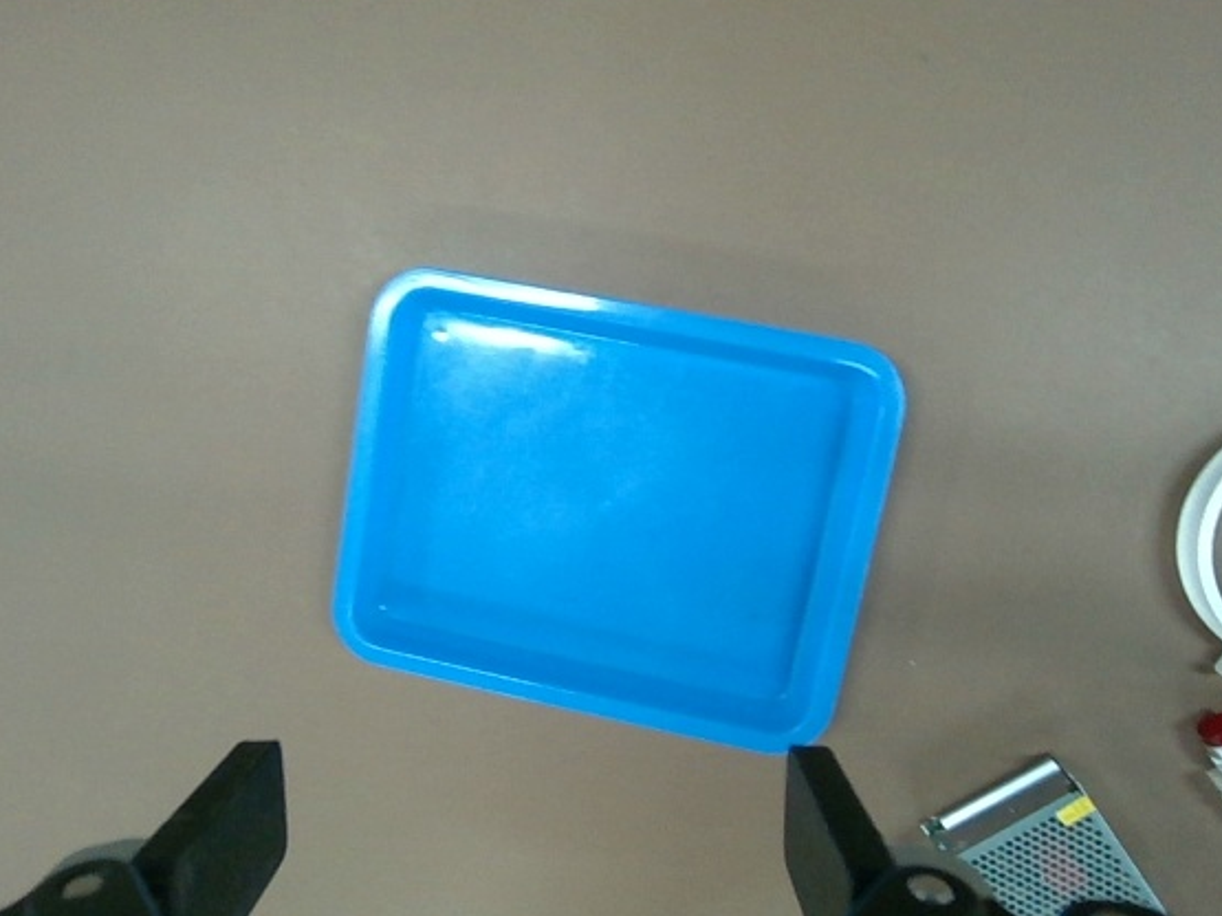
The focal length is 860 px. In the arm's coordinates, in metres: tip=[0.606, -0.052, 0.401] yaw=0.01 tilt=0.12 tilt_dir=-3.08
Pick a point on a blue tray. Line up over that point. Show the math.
Blue tray: pixel (613, 503)
Spot straight below the gripper: (645, 506)
Error right in the picture ≈ -0.022 m
Error up in the picture ≈ 0.002 m
Picture right, in the arm's axes = (cos(yaw), sin(yaw)) = (cos(0.01), sin(0.01)) = (1.000, 0.010)
Picture up, in the arm's axes = (-sin(yaw), cos(yaw)) = (-0.010, 1.000)
Move = error right × picture right + error up × picture up = -0.022 × (1.000, 0.010) + 0.002 × (-0.010, 1.000) = (-0.022, 0.002) m
New position = tip + move = (0.606, -0.052) + (-0.022, 0.002) = (0.584, -0.050) m
Length of the move = √((-0.022)² + 0.002²) = 0.022 m
Already lined up (within 0.02 m)? 0.022 ≥ 0.02, so no
